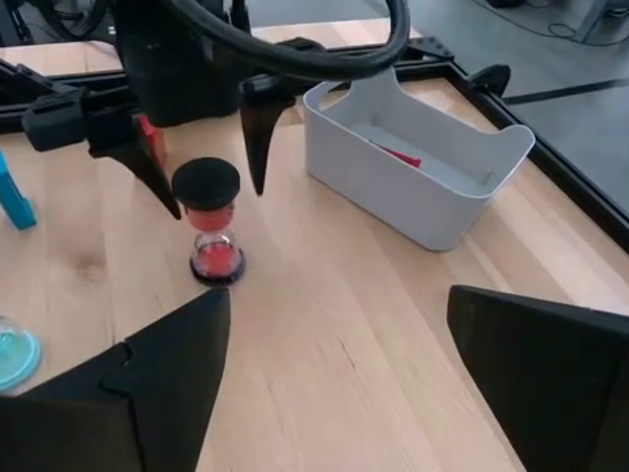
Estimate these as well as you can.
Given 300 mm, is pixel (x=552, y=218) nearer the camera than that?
no
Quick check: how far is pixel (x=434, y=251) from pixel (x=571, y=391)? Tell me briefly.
346 mm or so.
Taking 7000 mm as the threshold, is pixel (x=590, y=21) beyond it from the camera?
no
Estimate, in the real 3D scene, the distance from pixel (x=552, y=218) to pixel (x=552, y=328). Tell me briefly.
That's roughly 436 mm.
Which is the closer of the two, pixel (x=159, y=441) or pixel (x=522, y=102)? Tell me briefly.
Looks like pixel (x=159, y=441).
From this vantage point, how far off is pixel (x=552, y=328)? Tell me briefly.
Around 73 mm.
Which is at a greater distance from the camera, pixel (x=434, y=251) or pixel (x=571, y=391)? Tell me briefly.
That's pixel (x=434, y=251).
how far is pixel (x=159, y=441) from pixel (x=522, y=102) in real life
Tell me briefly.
Close to 2613 mm.
